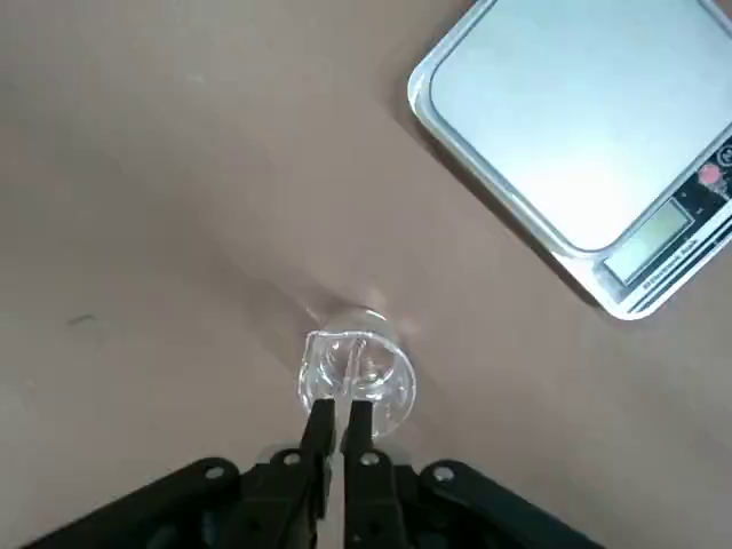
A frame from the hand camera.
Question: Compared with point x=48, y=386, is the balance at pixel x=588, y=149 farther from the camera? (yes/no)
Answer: no

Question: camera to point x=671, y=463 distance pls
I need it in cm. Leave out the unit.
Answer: 30.5

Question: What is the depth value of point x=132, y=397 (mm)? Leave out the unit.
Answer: 297

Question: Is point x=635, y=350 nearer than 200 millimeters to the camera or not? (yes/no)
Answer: no

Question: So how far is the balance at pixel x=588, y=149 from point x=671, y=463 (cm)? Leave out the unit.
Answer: 22.8

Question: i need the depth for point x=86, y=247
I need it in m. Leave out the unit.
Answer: 0.282

